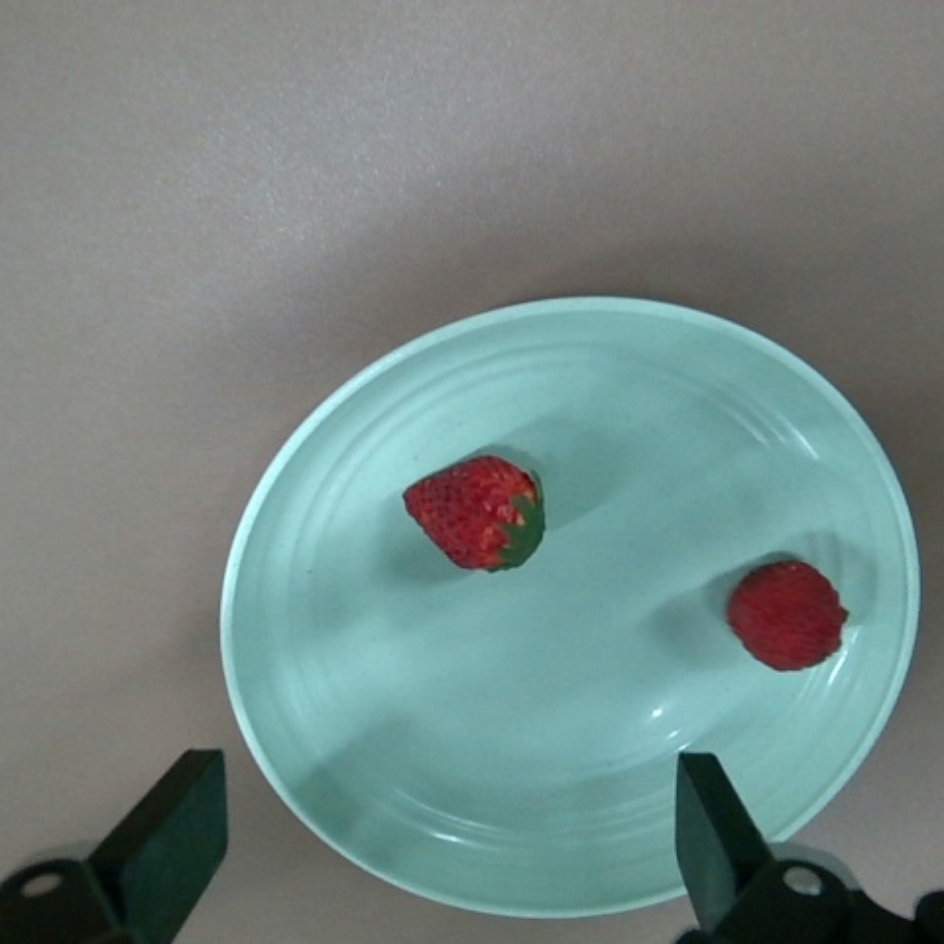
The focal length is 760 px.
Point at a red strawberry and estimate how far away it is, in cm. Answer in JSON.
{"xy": [480, 510], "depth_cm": 19.5}
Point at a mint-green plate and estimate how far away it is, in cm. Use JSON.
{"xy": [476, 728], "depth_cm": 24.5}
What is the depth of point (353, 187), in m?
0.20
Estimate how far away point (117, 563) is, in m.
0.23
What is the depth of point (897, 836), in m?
0.28
